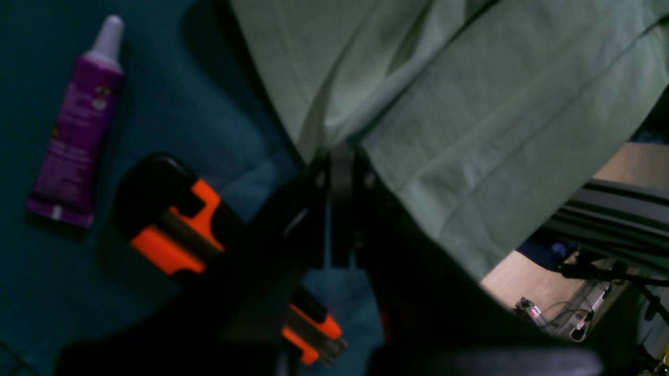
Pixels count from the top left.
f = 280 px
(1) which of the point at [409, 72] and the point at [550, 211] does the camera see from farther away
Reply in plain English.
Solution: In this photo, of the point at [409, 72] and the point at [550, 211], the more distant one is the point at [550, 211].
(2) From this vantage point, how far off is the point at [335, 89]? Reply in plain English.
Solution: The point at [335, 89] is at a depth of 143 mm.
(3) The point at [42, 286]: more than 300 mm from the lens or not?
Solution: No.
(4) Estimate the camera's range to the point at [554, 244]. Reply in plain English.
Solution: From the lens, the point at [554, 244] is about 367 mm away.
